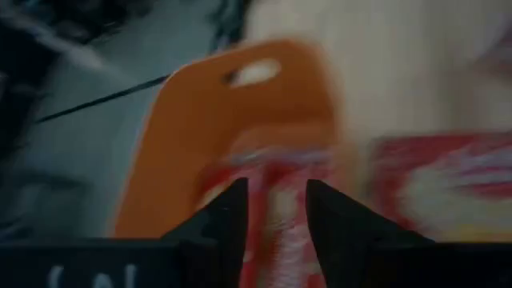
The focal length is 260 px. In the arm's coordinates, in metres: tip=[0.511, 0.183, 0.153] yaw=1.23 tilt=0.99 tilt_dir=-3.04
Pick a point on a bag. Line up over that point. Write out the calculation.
Bag: at (448, 184)
Spot straight below the gripper: (361, 237)
Error right in the image: about 0.068 m
Error up in the image: about 0.032 m
Image right, in the arm's axes = (cos(yaw), sin(yaw)) = (cos(1.23), sin(1.23)) = (0.334, 0.942)
Image up, in the arm's axes = (-sin(yaw), cos(yaw)) = (-0.942, 0.334)
Move = error right * image right + error up * image up = 0.068 * (0.334, 0.942) + 0.032 * (-0.942, 0.334) = (-0.007, 0.075) m
New position = tip + move = (0.511, 0.183) + (-0.007, 0.075) = (0.504, 0.258) m
Distance to move = sqrt((-0.007)^2 + 0.075^2) = 0.075 m
Already lined up (within 0.02 m)? 0.075 >= 0.02, so no
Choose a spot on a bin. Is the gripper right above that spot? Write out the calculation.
Bin: at (240, 119)
Spot straight below the gripper: (361, 237)
Error right in the image: about -0.099 m
Error up in the image: about 0.130 m
Image right, in the arm's axes = (cos(yaw), sin(yaw)) = (cos(1.23), sin(1.23)) = (0.334, 0.942)
Image up, in the arm's axes = (-sin(yaw), cos(yaw)) = (-0.942, 0.334)
Move = error right * image right + error up * image up = -0.099 * (0.334, 0.942) + 0.130 * (-0.942, 0.334) = (-0.156, -0.050) m
New position = tip + move = (0.511, 0.183) + (-0.156, -0.050) = (0.355, 0.133) m
Distance to move = sqrt((-0.156)^2 + (-0.050)^2) = 0.164 m
Lined up (within 0.02 m)? 0.164 >= 0.02, so no
